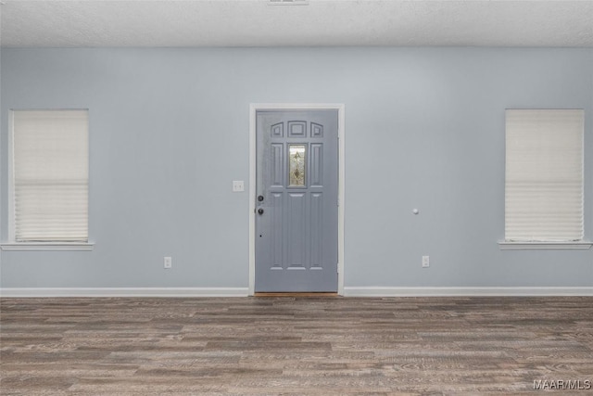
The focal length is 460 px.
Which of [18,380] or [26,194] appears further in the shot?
[26,194]

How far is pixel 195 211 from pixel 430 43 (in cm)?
300

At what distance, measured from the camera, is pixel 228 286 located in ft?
15.9

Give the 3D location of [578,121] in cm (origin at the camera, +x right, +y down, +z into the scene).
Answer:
(298, -81, 486)

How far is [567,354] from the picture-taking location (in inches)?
120

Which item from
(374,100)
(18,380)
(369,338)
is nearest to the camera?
(18,380)

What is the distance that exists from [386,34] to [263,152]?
1.70m

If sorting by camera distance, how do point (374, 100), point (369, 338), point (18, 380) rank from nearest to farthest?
1. point (18, 380)
2. point (369, 338)
3. point (374, 100)

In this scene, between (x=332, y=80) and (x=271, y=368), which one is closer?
(x=271, y=368)

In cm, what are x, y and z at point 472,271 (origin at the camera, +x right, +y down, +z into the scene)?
(184, 77, 482)

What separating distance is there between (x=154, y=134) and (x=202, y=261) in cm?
142

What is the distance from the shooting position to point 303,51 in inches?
191

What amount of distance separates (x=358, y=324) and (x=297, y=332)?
0.55 meters

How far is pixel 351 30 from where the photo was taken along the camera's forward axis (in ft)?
14.3

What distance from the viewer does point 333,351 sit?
313 cm

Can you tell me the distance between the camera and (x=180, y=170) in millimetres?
4852

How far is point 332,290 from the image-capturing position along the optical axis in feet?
16.0

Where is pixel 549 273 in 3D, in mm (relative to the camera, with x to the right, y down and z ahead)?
(2662, 788, 4832)

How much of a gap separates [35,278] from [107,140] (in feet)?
5.37

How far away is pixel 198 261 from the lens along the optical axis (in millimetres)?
4848

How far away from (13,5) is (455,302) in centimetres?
474

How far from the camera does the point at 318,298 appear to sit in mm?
4754
